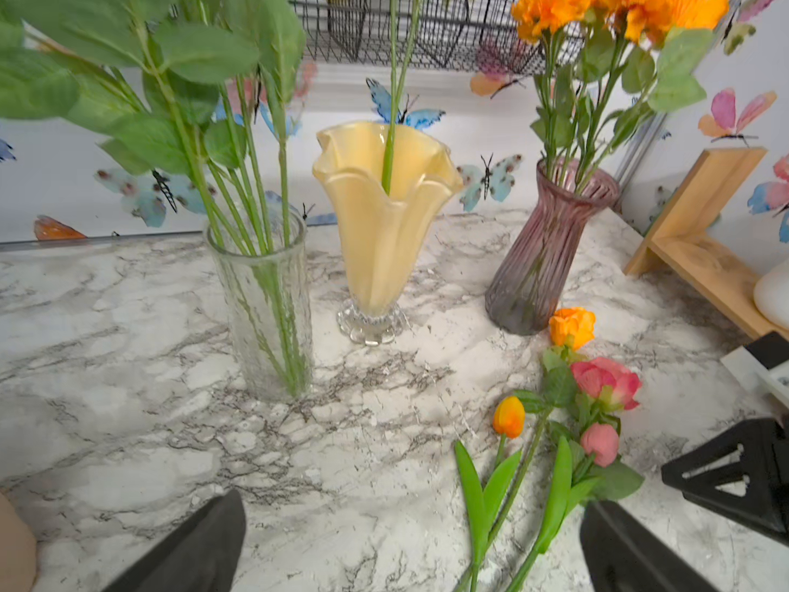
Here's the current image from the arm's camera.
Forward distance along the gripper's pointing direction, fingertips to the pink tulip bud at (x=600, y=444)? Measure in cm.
The gripper's remaining advance to be level with the pink tulip bud at (x=600, y=444) is 22.3 centimeters.
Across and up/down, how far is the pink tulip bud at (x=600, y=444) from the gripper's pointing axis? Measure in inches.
To center the pink tulip bud at (x=600, y=444) on the tool axis, the gripper moves 7.9 inches right and 8.2 inches down.
